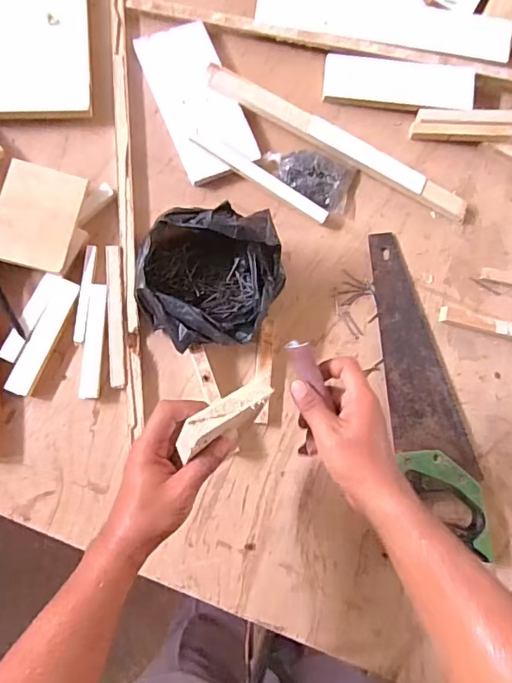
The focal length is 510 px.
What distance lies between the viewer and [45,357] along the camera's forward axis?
623 mm

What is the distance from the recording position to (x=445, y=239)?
2.345 ft

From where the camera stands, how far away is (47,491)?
61.6cm

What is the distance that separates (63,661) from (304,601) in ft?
1.091

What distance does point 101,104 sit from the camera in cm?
65.9

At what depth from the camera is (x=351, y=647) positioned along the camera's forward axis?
2.079ft

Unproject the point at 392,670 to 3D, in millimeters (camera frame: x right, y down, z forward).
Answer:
(167, 401, 641)

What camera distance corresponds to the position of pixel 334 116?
0.707 meters

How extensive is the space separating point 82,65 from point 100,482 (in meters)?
0.538

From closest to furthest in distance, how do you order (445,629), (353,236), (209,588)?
(445,629)
(209,588)
(353,236)

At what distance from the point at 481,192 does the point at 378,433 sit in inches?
17.75

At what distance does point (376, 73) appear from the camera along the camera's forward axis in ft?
2.300

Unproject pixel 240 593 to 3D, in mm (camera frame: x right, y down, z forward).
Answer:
(-18, 303, 628)

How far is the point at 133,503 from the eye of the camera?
0.448 metres

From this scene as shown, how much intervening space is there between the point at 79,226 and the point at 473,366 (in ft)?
1.816

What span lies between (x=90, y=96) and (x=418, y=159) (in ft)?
1.513

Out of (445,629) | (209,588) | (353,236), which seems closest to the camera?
(445,629)

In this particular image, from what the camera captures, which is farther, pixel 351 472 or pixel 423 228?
pixel 423 228

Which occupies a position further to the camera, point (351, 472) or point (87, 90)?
point (87, 90)

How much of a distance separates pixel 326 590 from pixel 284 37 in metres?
0.736

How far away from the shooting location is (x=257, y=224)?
0.585m

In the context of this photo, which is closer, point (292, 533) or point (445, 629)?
point (445, 629)

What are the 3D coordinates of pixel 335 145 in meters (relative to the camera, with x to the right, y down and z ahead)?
(0.110, -0.270, 0.687)
